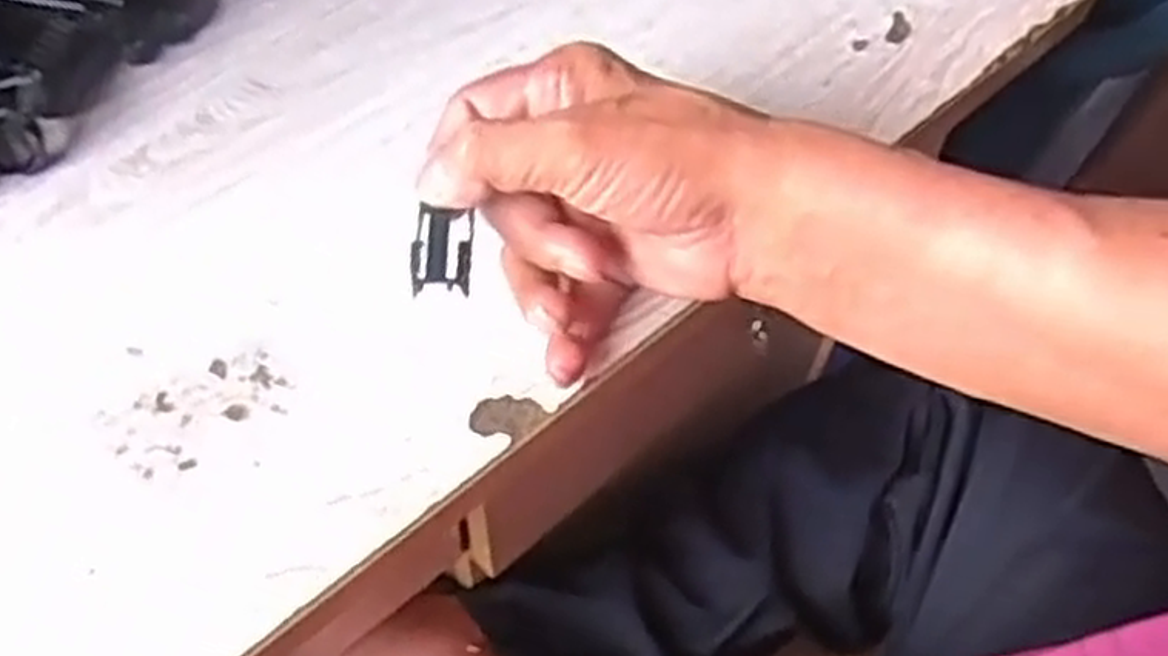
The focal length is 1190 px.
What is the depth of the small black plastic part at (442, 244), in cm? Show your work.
Edges: (422, 203), (421, 292)
Physical size ≈ 3.0 cm
Apparent size = sqrt((422 - 421)^2 + (292 - 203)^2) = 89 px
Distance from the camera = focal length * physical size / apparent size = 1190 * 3.0 / 89 = 40.1 cm
